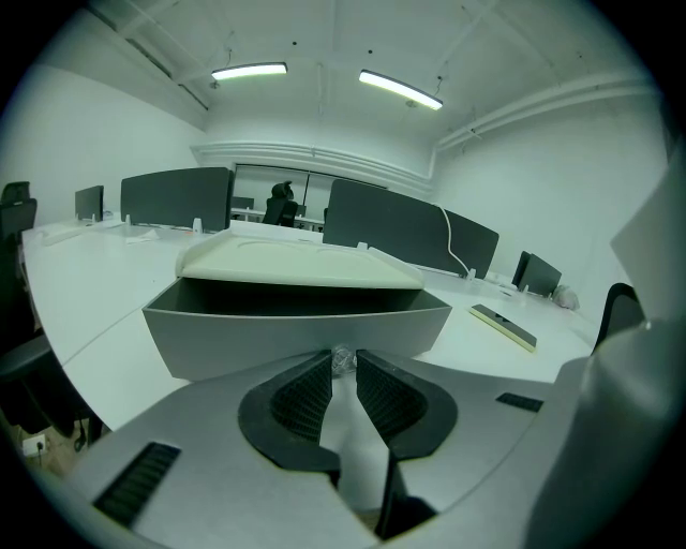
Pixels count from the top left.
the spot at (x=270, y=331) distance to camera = 3.8 inches.
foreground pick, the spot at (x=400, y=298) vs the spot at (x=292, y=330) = The spot at (x=292, y=330).
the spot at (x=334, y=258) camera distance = 6.8 inches.
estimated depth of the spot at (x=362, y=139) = 107.0 inches.
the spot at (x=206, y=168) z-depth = 16.8 inches.
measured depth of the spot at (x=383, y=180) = 126.0 inches.
